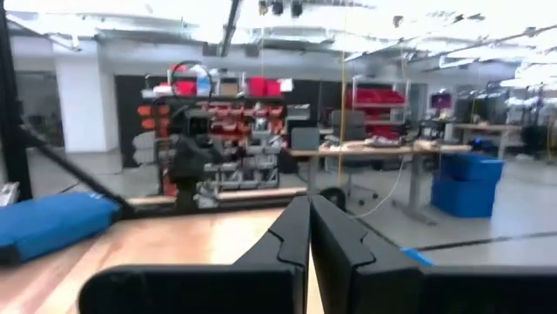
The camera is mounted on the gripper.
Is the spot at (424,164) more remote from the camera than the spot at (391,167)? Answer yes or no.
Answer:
no
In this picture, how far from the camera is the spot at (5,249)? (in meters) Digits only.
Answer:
0.5
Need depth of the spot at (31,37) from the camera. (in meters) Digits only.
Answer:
4.5
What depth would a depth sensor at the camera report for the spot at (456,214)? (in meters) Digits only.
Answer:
3.0
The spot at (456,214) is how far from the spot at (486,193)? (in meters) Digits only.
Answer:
0.4
